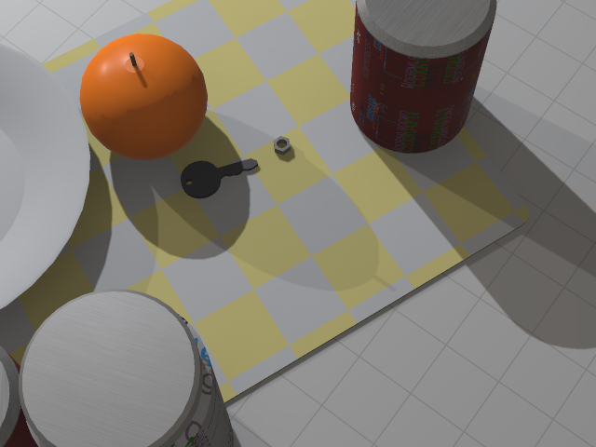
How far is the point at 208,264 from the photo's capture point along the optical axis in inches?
22.30

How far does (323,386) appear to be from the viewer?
537mm

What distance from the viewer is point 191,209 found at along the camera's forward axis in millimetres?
581

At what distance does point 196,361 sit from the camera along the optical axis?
0.391 meters

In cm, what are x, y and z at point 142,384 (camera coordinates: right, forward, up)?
(-6.2, 38.7, -6.4)

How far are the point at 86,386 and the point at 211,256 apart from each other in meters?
0.190

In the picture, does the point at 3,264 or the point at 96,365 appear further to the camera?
the point at 3,264

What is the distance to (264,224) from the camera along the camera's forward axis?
0.577m

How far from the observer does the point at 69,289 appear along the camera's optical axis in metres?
0.561

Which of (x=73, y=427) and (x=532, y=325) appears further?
(x=532, y=325)

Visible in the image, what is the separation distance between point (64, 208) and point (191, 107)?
9.4 cm

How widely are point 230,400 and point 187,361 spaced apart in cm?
15.0

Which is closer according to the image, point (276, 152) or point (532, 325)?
point (532, 325)

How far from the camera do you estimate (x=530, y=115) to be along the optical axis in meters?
0.608

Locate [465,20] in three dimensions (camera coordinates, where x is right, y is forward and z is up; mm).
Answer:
(86, 502, 105)

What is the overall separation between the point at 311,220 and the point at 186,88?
0.348 ft

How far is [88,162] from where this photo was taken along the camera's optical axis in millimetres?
570
